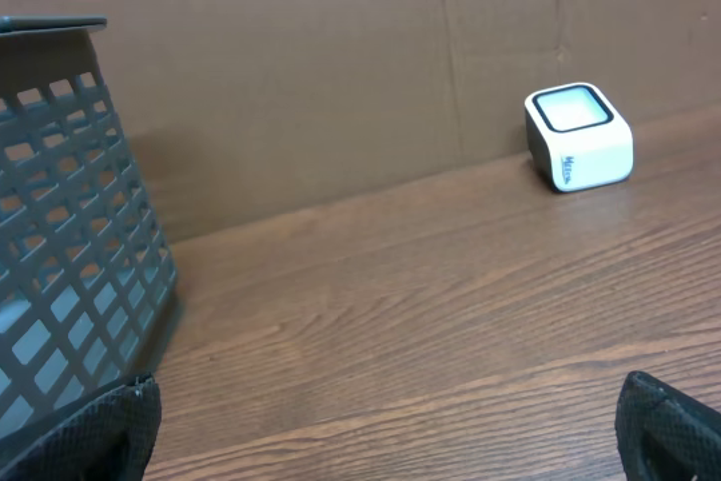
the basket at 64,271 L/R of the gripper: Left
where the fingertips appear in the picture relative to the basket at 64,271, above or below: Below
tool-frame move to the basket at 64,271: Left: 20.7 cm, down: 6.9 cm, forward: 17.3 cm
